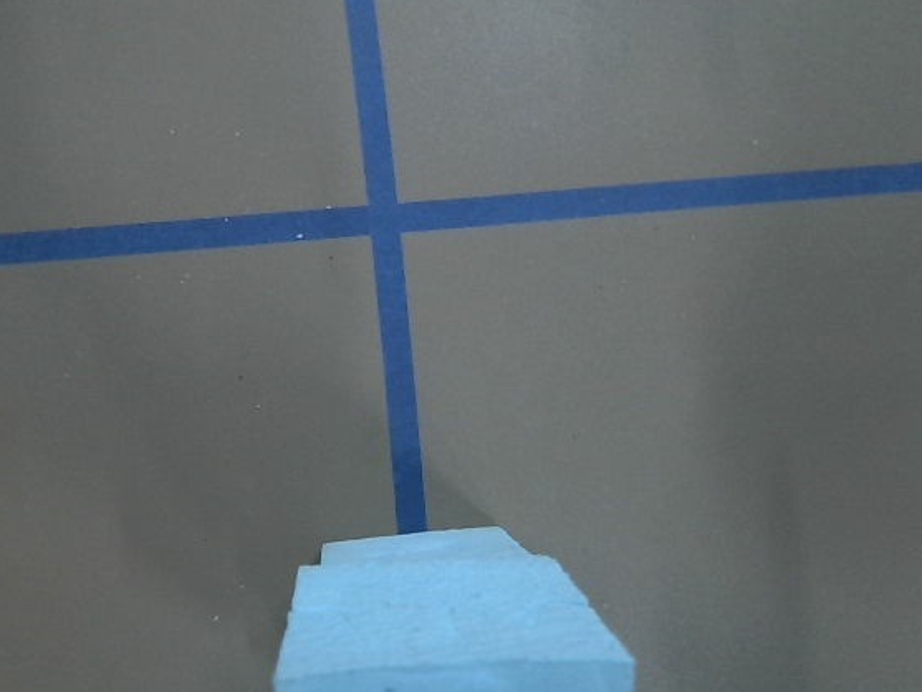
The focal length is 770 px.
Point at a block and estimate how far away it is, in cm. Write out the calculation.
Position in the image: (434, 648)
Edges: (283, 643), (621, 643)
Span in pixels = 621 − 283 = 338 px
True span ≈ 6.3 cm
Distance = focal length × true span ÷ span in pixels = 770 × 6.3 ÷ 338 = 14.4 cm
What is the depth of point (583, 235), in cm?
26.1
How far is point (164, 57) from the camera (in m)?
0.251
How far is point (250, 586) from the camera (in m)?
0.250
